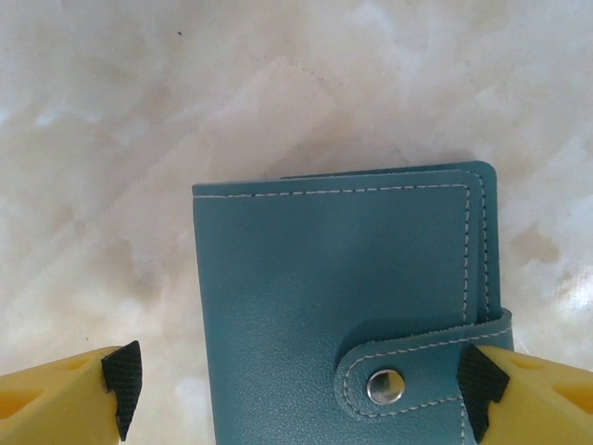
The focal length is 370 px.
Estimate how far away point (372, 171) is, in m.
0.100
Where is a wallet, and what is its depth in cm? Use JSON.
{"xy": [348, 285], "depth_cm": 9.0}
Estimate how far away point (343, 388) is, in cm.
9.2
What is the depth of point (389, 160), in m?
0.103
